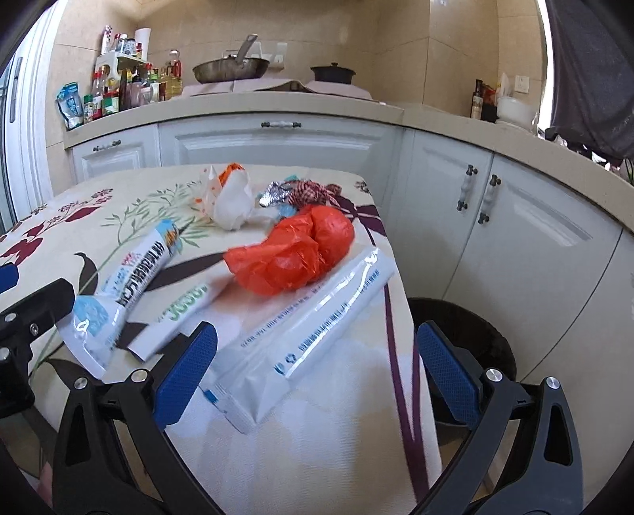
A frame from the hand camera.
Prompt: To hold on to the round black-lined trash bin near <463, 328> for as long as possible while panning, which way should the camera go, right or left?
Response: right

Prompt: In photo terms, if a rope tied to the round black-lined trash bin near <463, 328> is pulled leftwards, does the round black-lined trash bin near <463, 328> move toward the centre or away from the centre?
Response: toward the centre

